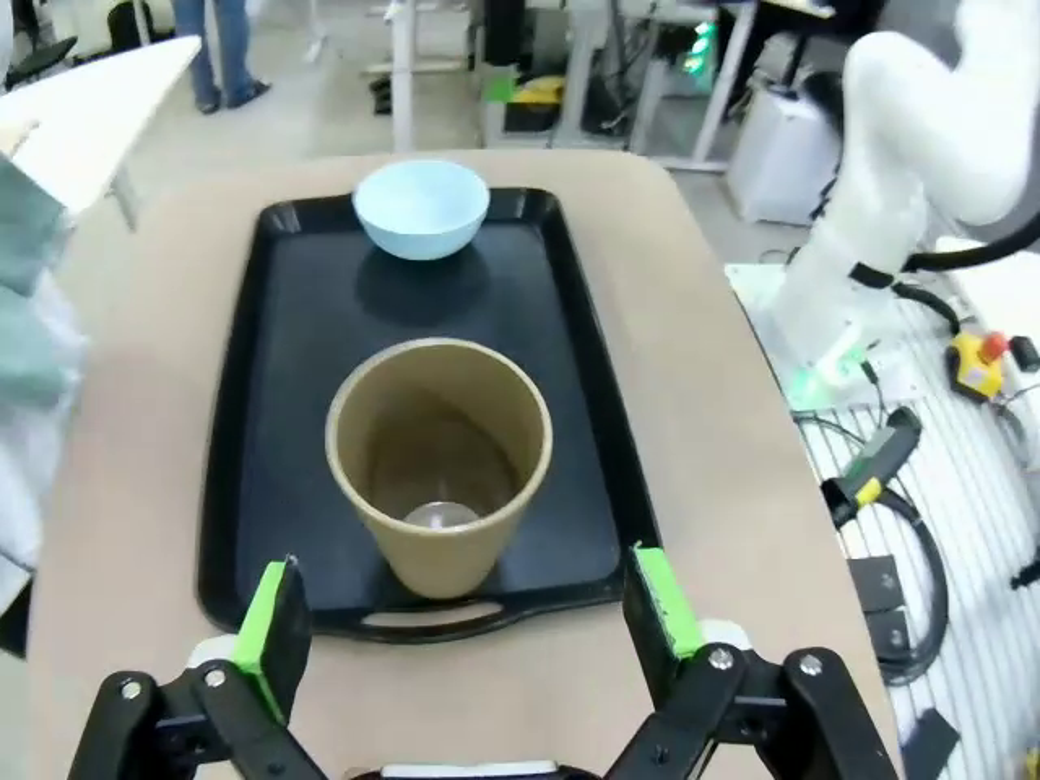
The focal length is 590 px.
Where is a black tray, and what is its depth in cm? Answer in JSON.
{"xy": [322, 299], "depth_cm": 47.7}
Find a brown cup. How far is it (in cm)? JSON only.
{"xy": [439, 426], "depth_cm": 30.1}
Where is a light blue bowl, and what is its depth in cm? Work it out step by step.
Pixel: (420, 210)
Edges: (356, 209), (486, 209)
Apparent size = 486 - 356 = 130 px
Real size ~ 11.0 cm
Depth = focal length * real size / apparent size = 590 * 11.0 / 130 = 49.9 cm
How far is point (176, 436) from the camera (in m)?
0.393
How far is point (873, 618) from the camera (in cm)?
48.5
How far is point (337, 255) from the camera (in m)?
0.509
